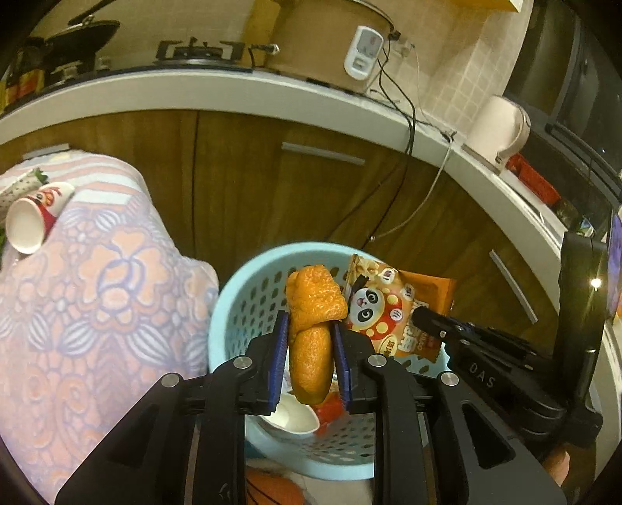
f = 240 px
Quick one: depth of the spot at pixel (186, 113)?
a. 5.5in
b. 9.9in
b
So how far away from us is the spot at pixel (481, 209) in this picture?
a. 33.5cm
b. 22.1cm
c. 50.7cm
a
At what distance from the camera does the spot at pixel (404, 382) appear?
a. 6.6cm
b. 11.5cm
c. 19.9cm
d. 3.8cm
a
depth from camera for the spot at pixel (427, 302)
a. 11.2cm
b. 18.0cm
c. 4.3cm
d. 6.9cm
b
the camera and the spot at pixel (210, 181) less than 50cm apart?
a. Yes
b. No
a
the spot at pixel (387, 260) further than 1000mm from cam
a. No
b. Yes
a
